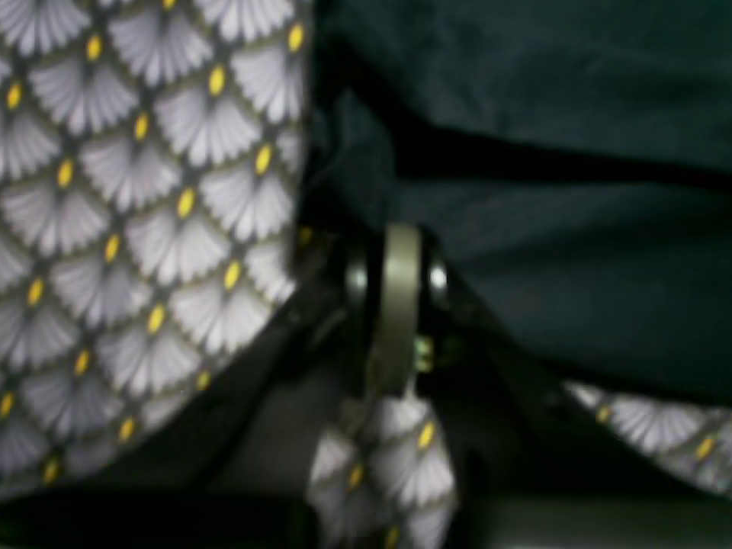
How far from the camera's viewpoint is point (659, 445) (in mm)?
138

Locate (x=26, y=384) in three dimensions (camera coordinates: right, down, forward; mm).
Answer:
(-112, 36, 140)

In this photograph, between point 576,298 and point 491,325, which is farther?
point 576,298

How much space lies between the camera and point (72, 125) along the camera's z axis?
0.133 metres

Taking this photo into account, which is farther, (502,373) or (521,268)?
(521,268)

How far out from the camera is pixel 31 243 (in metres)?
0.136

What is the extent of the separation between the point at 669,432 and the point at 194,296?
168 mm

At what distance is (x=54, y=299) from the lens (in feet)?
0.451

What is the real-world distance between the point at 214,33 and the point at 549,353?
5.69 inches

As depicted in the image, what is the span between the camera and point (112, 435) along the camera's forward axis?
0.142 metres

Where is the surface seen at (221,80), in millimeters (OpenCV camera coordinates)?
(-45, -61, 132)

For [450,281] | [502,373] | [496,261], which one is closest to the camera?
[502,373]

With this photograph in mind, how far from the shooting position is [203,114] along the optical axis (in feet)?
0.436

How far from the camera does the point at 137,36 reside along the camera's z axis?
0.430ft

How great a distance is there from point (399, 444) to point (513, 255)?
74mm

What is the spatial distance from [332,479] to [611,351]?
10.2 centimetres

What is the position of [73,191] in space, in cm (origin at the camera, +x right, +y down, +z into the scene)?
(-9.2, -2.6, 13.5)

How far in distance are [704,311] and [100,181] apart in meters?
0.200

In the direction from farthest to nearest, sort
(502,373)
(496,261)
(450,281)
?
(496,261) → (450,281) → (502,373)

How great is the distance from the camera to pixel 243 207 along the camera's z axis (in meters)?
0.135

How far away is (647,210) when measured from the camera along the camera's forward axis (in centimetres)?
12.6

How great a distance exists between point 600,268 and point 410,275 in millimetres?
75
